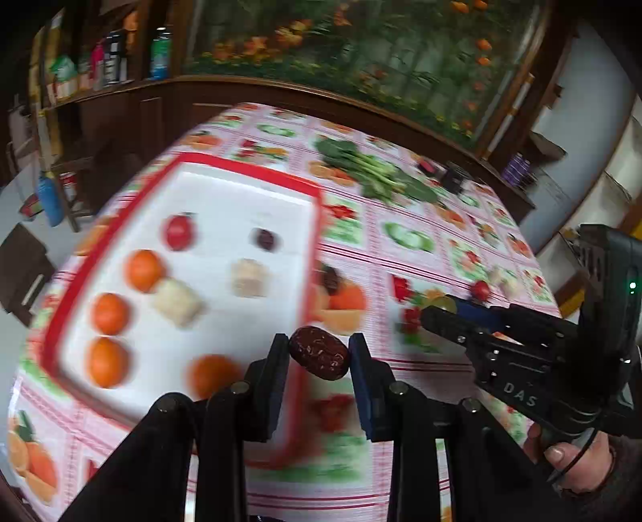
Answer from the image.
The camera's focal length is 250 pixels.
From where this photo was taken, how far away is point 407,87? Round it.
The depth is 38 inches.
From where this photo was taken, how far away is point 174,465? Round it.
The depth is 2 inches.
From where this photo was taken, how far away is point 484,214? Round it.
The depth is 20 inches.
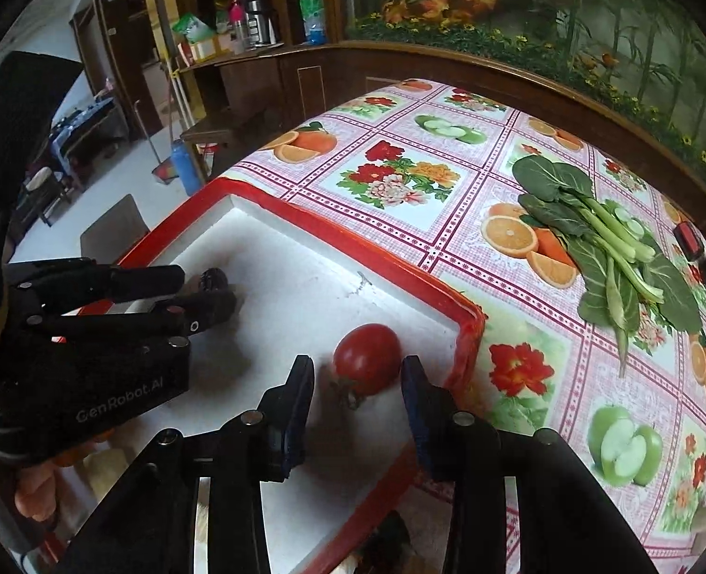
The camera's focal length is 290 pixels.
From where this photo was taken, how far away is point 463,304? Round it.
The depth is 5 inches.
From where this photo was taken, how far away is point 141,315? Round it.
The depth is 3 inches.
From where this photo was taken, how far away is point 107,290? Round it.
The depth is 4 inches.
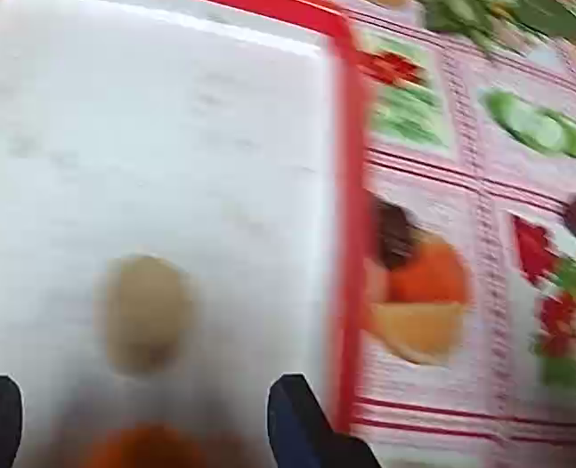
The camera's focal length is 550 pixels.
From where this photo was taken, how far away is point 307,454? Round it.
The depth is 4 inches.
From where this photo was taken, how far away is point 434,72? Round it.
The depth is 12 inches.
From where this photo was taken, how far away is point 58,210? Round it.
The depth is 8 inches.
